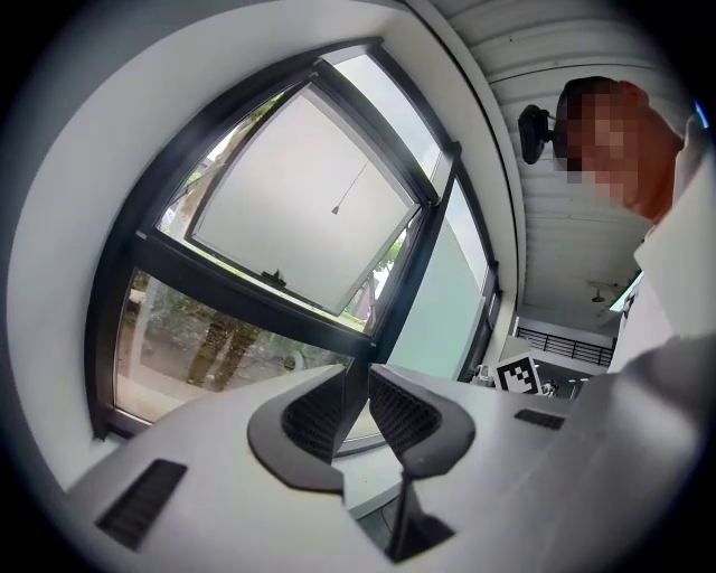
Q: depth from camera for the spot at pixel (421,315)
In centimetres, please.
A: 106.2 cm.
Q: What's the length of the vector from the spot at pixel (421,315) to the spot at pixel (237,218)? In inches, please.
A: 44.5 in.
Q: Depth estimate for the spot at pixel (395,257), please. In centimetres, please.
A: 86.8 cm.
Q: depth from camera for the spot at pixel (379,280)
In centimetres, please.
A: 86.8 cm.
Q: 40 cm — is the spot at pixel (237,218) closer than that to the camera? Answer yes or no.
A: No.
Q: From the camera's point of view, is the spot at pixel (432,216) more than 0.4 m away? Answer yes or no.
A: Yes.
